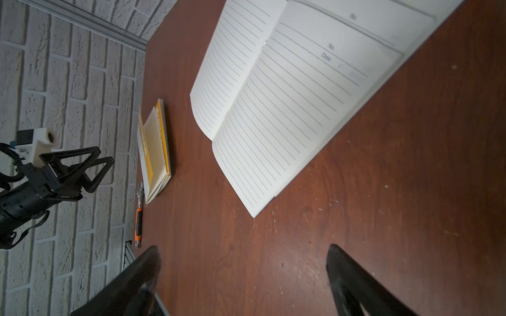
Move the jaws to point at the notebook at (287, 109): how far each way? Round it. Use a full sentence.
Answer:
In its own frame, the gripper should go toward the notebook at (287, 109) by 4 cm right and 4 cm up.
Given the gripper's current pointing direction, how far ahead of the fingertips is the notebook at (287, 109)? Round it. Use a full sentence.
Answer:
The remaining forward travel before the fingers are even with the notebook at (287, 109) is 13 cm.
